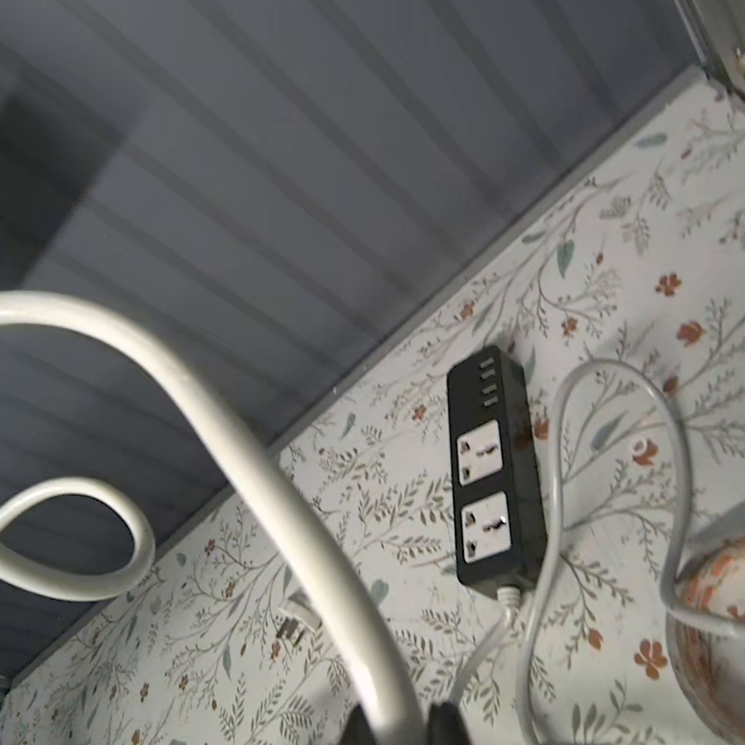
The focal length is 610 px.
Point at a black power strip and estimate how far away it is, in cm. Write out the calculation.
Location: (496, 522)
Edges: (488, 347), (504, 585)
Size in pixels = √((504 - 488)² + (585 - 347)²) = 239 px
Real size ≈ 15.7 cm
Depth = focal length · real size / size in pixels = 610 · 15.7 / 239 = 40.1 cm
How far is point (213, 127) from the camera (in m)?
0.453
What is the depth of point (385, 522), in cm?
48.2
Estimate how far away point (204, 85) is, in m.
0.432
